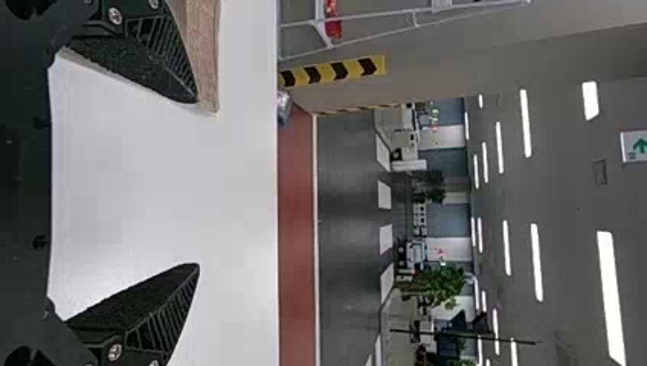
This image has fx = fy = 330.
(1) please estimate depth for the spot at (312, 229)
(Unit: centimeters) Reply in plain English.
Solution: The distance between the lens and the spot at (312, 229) is 307.4 centimeters.
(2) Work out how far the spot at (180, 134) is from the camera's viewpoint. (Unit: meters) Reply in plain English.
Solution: Seen from the camera, the spot at (180, 134) lies at a depth of 0.343 meters.
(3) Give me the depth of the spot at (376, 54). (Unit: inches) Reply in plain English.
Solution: The spot at (376, 54) has a depth from the camera of 82.9 inches.
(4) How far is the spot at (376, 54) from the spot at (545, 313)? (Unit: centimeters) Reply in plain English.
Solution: In the real scene, the spot at (376, 54) and the spot at (545, 313) are separated by 516.9 centimeters, point to point.
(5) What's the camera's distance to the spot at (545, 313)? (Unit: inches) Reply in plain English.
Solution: In this image, the depth of the spot at (545, 313) is roughly 201.2 inches.
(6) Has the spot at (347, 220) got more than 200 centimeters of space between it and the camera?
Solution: yes
